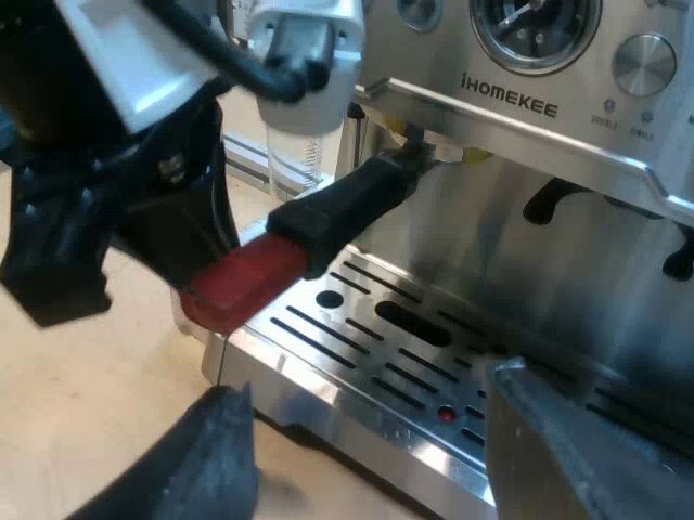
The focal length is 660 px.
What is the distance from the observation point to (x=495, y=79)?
24.7cm

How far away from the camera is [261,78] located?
182 millimetres

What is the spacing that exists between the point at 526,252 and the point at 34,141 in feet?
0.976

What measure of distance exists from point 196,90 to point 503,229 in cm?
25.5

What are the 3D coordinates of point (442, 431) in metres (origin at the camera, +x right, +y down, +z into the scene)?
(0.048, 0.088, 0.366)

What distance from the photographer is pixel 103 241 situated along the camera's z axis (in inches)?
6.76

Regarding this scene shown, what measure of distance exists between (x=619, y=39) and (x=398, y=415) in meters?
0.230

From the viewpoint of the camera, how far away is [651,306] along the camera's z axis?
377mm

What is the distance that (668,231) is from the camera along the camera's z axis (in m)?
0.351

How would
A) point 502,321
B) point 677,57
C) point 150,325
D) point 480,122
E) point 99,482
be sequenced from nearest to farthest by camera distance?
point 677,57 < point 480,122 < point 99,482 < point 502,321 < point 150,325

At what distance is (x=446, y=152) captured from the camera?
0.320m

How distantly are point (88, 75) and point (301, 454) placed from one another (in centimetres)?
29.4

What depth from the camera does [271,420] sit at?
43.2 cm

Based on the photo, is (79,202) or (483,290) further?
(483,290)

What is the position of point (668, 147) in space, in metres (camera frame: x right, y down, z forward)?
(0.104, -0.042, 0.222)

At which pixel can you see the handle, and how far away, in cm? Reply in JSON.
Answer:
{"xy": [336, 210], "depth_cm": 27.2}

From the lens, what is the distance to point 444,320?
0.440 meters

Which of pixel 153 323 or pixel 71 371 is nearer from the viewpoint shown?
pixel 71 371
